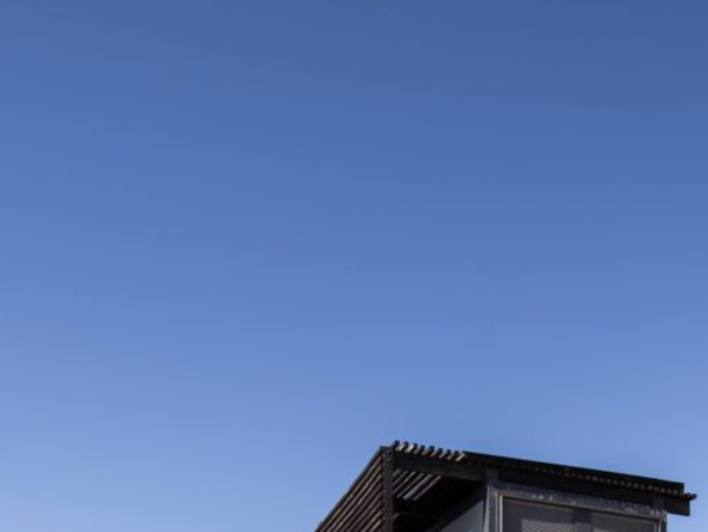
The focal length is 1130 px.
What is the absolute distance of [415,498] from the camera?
16.5m

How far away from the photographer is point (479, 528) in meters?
14.1

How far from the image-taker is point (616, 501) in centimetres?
1452

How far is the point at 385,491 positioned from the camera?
14.2m

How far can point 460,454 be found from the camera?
546 inches

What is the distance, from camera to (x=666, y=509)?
14835 mm

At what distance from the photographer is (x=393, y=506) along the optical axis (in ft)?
52.3
